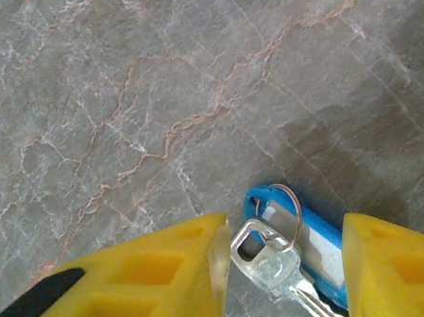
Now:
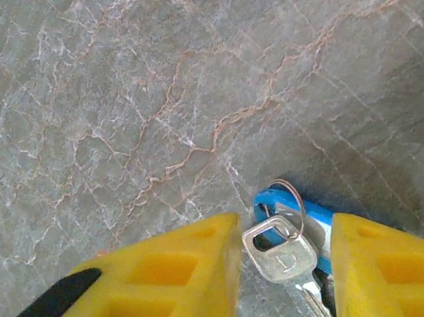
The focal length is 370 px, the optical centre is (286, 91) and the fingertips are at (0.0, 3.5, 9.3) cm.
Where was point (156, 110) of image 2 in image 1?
[108, 116]
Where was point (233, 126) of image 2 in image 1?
[185, 133]
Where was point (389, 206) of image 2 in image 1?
[334, 210]
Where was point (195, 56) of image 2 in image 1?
[147, 61]
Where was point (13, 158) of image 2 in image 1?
out of view
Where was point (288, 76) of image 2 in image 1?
[238, 84]
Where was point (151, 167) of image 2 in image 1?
[102, 174]
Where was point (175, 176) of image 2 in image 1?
[126, 183]
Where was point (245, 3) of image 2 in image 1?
[198, 10]
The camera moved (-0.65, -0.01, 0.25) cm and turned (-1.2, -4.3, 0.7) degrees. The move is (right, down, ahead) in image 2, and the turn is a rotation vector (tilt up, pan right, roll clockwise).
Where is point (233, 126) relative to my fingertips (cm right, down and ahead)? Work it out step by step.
Same point in image 1: (185, 133)
Lens distortion: small
Without the rotation = (185, 133) rotated by (1.2, 4.3, -0.7) degrees = (215, 126)
Shift in x = 215 - 233 = -18 px
Pixels from centre = 215 - 286 = -71 px
Depth = (focal length * move right - pixels from centre * move ahead) / shift = (370 * (-0.65) - (-71) * 0.25) / (-18) = (-240.5 - (-17.75)) / (-18) = -222.75 / (-18) = 12.4 cm
Right of the camera = (x - centre x) * depth / focal length = (233 - 286) * 12.4 / 370 = -1.8 cm
Down from the camera = (y - centre y) * depth / focal length = (126 - 91) * 12.4 / 370 = 1.2 cm
Offset = (right, down, depth) - fingertips = (-1.8, 1.2, 12.4) - (0.0, 3.5, 9.3) = (-1.8, -2.3, 3.1) cm
Is that point where the fingertips would close? no
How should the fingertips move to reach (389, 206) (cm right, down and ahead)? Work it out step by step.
Same point in image 1: (334, 210)
Lens distortion: small
Without the rotation = (334, 210) rotated by (1.2, 4.3, -0.7) degrees = (364, 202)
Shift in x = 364 - 389 = -25 px
Pixels from centre = 364 - 286 = 78 px
Depth = (focal length * move right - pixels from centre * move ahead) / shift = (370 * (-0.65) - 78 * 0.25) / (-25) = (-240.5 - 19.5) / (-25) = -260 / (-25) = 10.4 cm
Right of the camera = (x - centre x) * depth / focal length = (389 - 286) * 10.4 / 370 = 2.9 cm
Down from the camera = (y - centre y) * depth / focal length = (206 - 91) * 10.4 / 370 = 3.2 cm
Offset = (right, down, depth) - fingertips = (2.9, 3.2, 10.4) - (0.0, 3.5, 9.3) = (2.9, -0.3, 1.1) cm
Is that point where the fingertips would close? maybe
